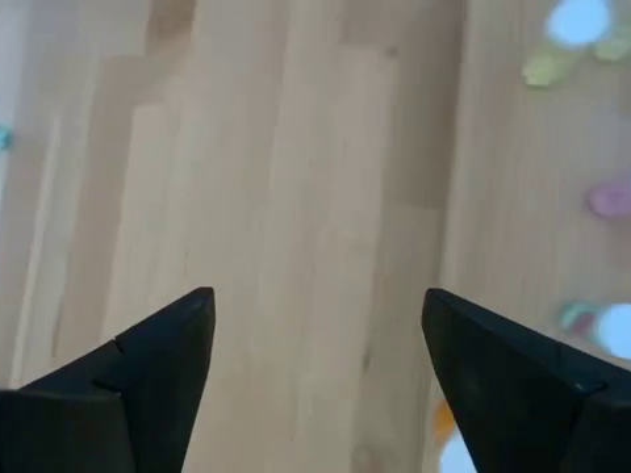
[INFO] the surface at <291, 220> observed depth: 35.6 cm
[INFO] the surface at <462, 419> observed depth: 8.9 cm
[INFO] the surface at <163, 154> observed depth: 38.1 cm
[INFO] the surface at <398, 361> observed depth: 33.2 cm
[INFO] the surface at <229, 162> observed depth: 37.0 cm
